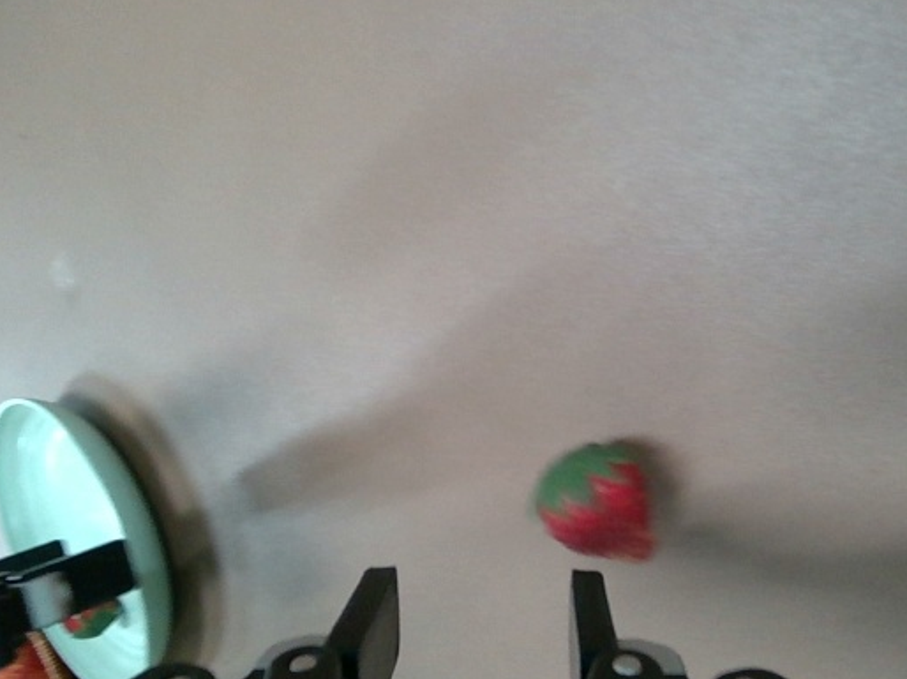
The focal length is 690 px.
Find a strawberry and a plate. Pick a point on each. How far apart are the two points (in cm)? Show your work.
Strawberry: pixel (590, 499), depth ≈ 19.5 cm
Plate: pixel (60, 485), depth ≈ 44.7 cm
Offset in the image plane ≈ 33.0 cm
Depth offset = 44.7 - 19.5 = 25.2 cm
Total distance = √(offset in the image plane² + depth offset²) = √(33.0² + 25.2²) = 41.5 cm
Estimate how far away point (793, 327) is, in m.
0.164
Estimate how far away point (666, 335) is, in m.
0.183
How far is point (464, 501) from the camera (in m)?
0.240
